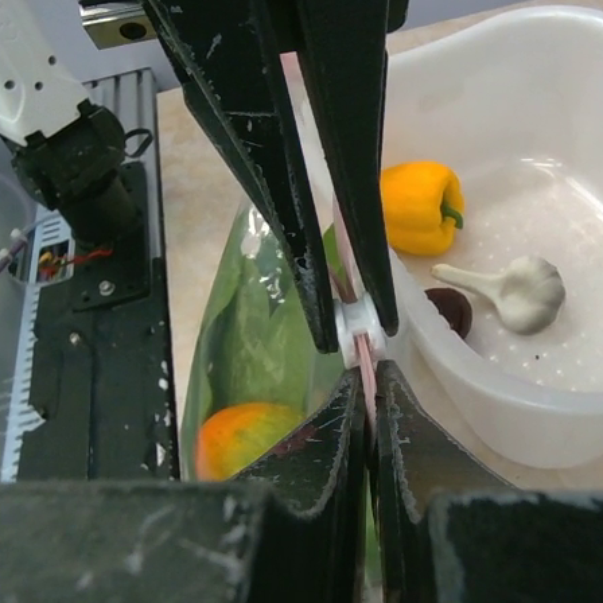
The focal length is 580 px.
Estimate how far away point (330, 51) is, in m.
0.098
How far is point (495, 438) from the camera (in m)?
0.361
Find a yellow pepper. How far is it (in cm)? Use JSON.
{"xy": [423, 199], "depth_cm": 47.7}
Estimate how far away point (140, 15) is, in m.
0.137
